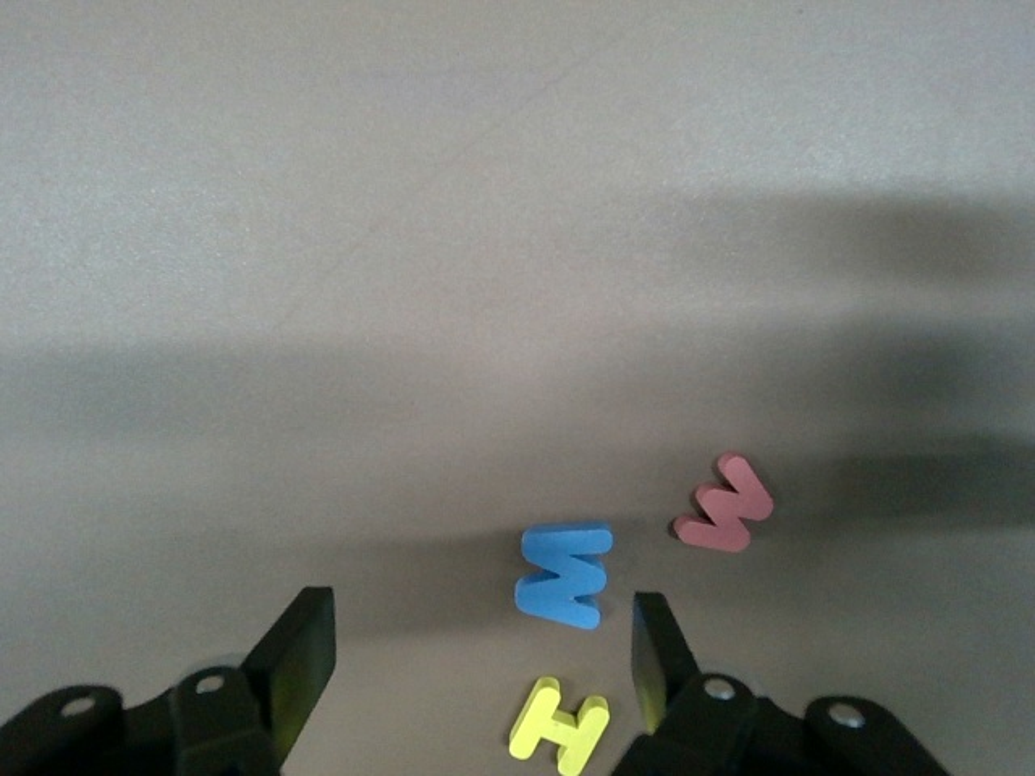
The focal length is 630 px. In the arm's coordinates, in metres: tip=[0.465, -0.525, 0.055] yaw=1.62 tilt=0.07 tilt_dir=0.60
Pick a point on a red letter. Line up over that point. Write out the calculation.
Red letter: at (725, 503)
Going straight down, the gripper lands at: (487, 541)
Gap right in the image ≈ 0.084 m
Gap up in the image ≈ 0.015 m
Image right, in the arm's axes = (cos(yaw), sin(yaw)) = (cos(1.62), sin(1.62)) = (-0.049, 0.999)
Image up, in the arm's axes = (-sin(yaw), cos(yaw)) = (-0.999, -0.049)
Move = gap right * image right + gap up * image up = 0.084 * (-0.049, 0.999) + 0.015 * (-0.999, -0.049) = (-0.019, 0.083) m
Target = tip + move = (0.465, -0.525) + (-0.019, 0.083) = (0.446, -0.442) m
Length of the move = sqrt((-0.019)^2 + 0.083^2) = 0.085 m
Lined up before the move (within 0.02 m)? 0.085 >= 0.02, so no
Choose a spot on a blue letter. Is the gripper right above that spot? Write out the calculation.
Blue letter: at (566, 576)
Going straight down, the gripper lands at: (487, 541)
Gap right in the image ≈ 0.028 m
Gap up in the image ≈ -0.010 m
Image right, in the arm's axes = (cos(yaw), sin(yaw)) = (cos(1.62), sin(1.62)) = (-0.049, 0.999)
Image up, in the arm's axes = (-sin(yaw), cos(yaw)) = (-0.999, -0.049)
Move = gap right * image right + gap up * image up = 0.028 * (-0.049, 0.999) + (-0.010) * (-0.999, -0.049) = (0.009, 0.028) m
Target = tip + move = (0.465, -0.525) + (0.009, 0.028) = (0.474, -0.497) m
Length of the move = sqrt(0.009^2 + 0.028^2) = 0.029 m
Lined up (within 0.02 m)? 0.029 >= 0.02, so no
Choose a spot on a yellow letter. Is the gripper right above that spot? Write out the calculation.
Yellow letter: at (560, 728)
Going straight down, the gripper lands at: (487, 541)
Gap right in the image ≈ 0.026 m
Gap up in the image ≈ -0.070 m
Image right, in the arm's axes = (cos(yaw), sin(yaw)) = (cos(1.62), sin(1.62)) = (-0.049, 0.999)
Image up, in the arm's axes = (-sin(yaw), cos(yaw)) = (-0.999, -0.049)
Move = gap right * image right + gap up * image up = 0.026 * (-0.049, 0.999) + (-0.070) * (-0.999, -0.049) = (0.069, 0.029) m
Target = tip + move = (0.465, -0.525) + (0.069, 0.029) = (0.534, -0.496) m
Length of the move = sqrt(0.069^2 + 0.029^2) = 0.075 m
Lined up (within 0.02 m)? 0.075 >= 0.02, so no
